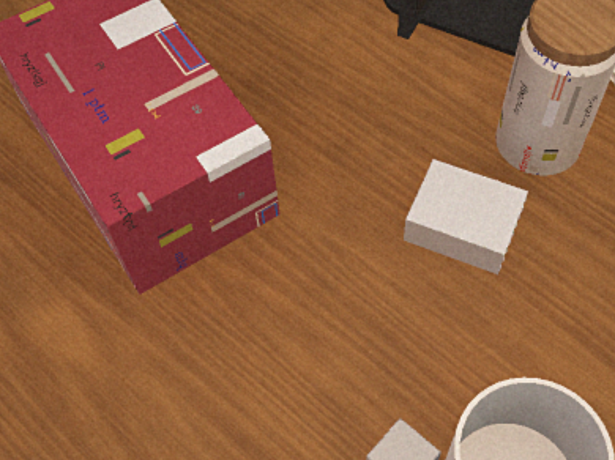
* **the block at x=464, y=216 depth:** 606 mm.
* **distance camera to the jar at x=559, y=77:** 556 mm.
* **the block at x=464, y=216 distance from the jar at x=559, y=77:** 117 mm.
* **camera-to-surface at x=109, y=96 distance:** 589 mm.
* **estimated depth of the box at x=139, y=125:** 575 mm.
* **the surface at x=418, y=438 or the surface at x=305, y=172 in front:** The surface at x=418, y=438.
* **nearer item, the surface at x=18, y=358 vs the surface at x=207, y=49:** The surface at x=18, y=358.
